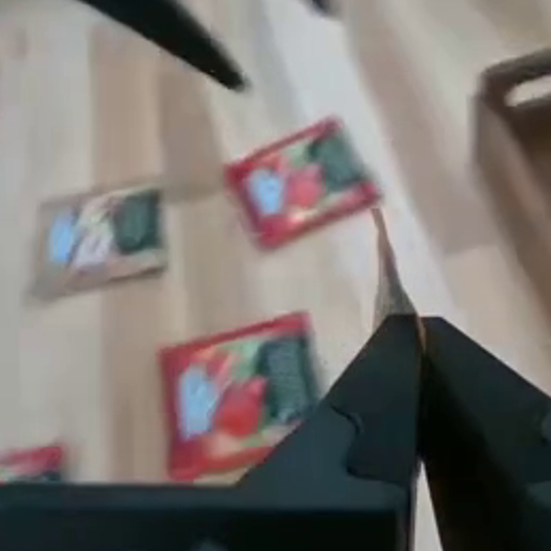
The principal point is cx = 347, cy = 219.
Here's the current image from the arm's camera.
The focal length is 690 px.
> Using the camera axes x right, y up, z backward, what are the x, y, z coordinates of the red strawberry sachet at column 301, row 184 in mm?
(-28, 21, -391)
